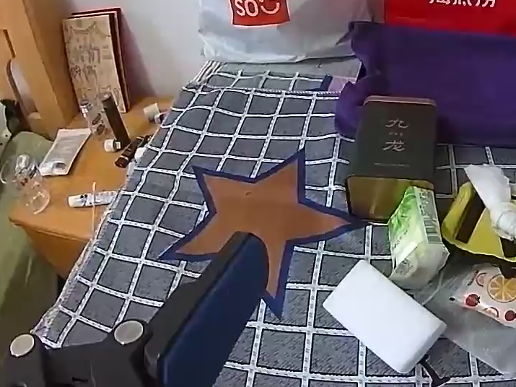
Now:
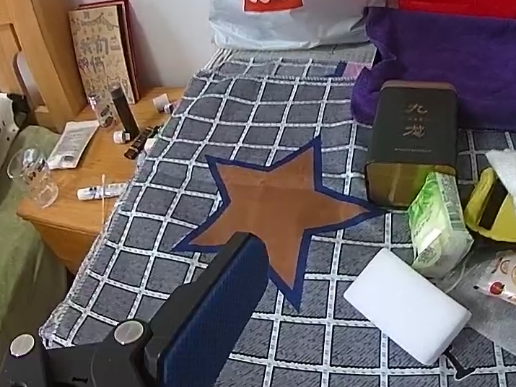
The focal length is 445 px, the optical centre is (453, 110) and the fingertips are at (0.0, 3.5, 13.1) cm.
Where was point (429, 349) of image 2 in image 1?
[405, 358]
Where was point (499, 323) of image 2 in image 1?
[474, 333]
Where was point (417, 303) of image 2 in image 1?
[394, 313]
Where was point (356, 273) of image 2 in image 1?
[336, 283]
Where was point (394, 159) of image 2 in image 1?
[375, 173]
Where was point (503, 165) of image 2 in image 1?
[481, 180]
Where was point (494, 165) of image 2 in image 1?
[472, 180]
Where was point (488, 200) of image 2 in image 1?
[465, 214]
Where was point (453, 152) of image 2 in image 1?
[432, 167]
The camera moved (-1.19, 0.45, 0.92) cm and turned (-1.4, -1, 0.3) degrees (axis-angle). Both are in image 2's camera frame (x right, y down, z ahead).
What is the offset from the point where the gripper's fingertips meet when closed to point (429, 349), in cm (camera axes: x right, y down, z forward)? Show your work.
In image 1: (405, 358)
Lens distortion: too large to triangulate
Depth ≈ 26.9 cm
Right of the camera ≈ -1.6 cm
Down from the camera ≈ 16.1 cm
Offset = (right, down, depth) - fingertips = (-1.6, 16.1, 26.9) - (0.0, 3.5, 13.1) = (-1.6, 12.6, 13.8) cm
Would the fingertips close on that exact spot? no
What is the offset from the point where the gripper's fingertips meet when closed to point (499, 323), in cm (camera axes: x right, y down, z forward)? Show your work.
In image 1: (474, 333)
Lens distortion: too large to triangulate
Depth ≈ 31.2 cm
Right of the camera ≈ 3.6 cm
Down from the camera ≈ 16.3 cm
Offset = (right, down, depth) - fingertips = (3.6, 16.3, 31.2) - (0.0, 3.5, 13.1) = (3.6, 12.8, 18.1) cm
Would the fingertips close on that exact spot? no
